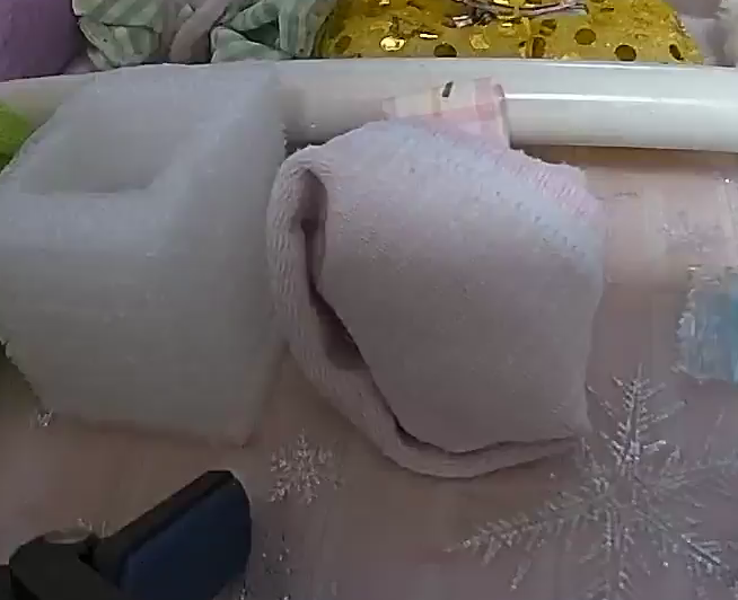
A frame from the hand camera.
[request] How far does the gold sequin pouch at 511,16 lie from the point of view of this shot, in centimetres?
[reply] around 22.6 cm
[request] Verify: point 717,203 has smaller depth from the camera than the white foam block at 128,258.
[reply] nope
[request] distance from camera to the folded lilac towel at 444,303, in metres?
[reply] around 0.142 m
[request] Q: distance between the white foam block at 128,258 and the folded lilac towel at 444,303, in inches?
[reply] around 2.1 in
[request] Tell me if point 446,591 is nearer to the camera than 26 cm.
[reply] yep
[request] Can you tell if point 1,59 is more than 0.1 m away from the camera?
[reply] yep
